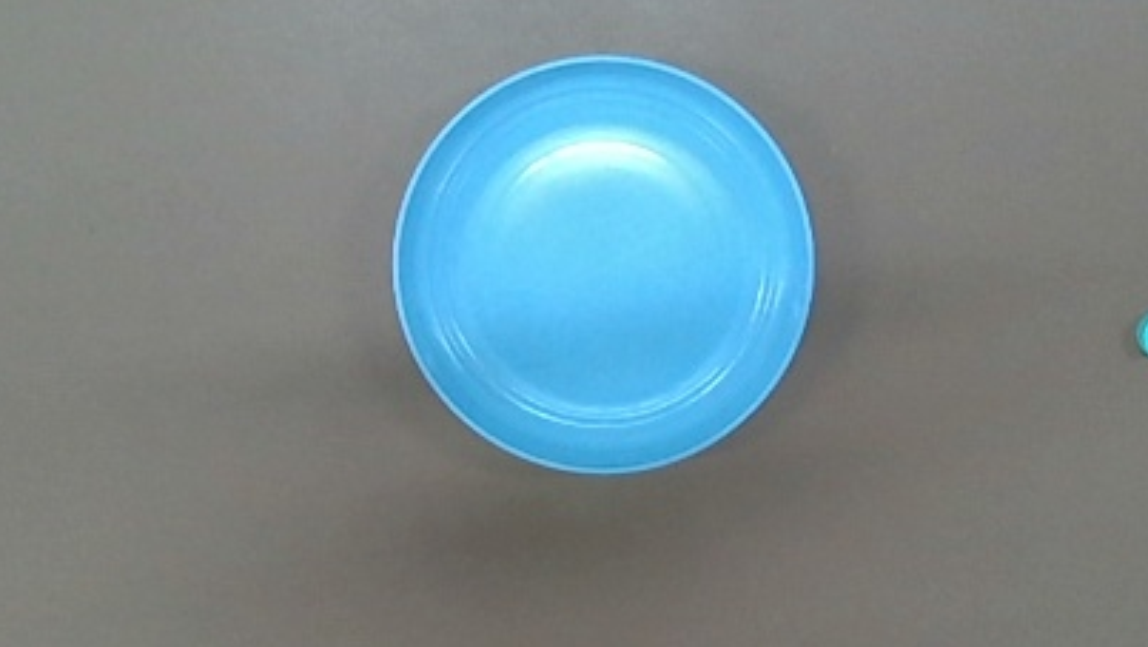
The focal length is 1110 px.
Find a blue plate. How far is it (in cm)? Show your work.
Pixel: (605, 252)
Endpoints: (394, 265), (813, 265)
Apparent span = 813 − 394 = 419 px
Real span ≈ 19.7 cm
Distance = focal length × real span ÷ apparent span = 1110 × 19.7 ÷ 419 = 52.2 cm
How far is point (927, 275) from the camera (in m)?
0.543
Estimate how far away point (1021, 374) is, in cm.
55.5
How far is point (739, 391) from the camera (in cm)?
53.8
